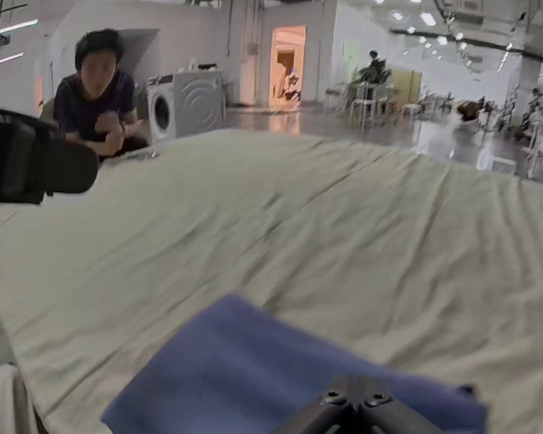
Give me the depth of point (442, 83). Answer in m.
5.79 meters
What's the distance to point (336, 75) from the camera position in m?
6.65 meters
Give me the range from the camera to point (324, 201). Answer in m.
0.53 meters
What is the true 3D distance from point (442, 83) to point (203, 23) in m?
6.29 meters
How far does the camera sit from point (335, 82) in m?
6.67 meters
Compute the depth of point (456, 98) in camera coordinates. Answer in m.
5.69 meters
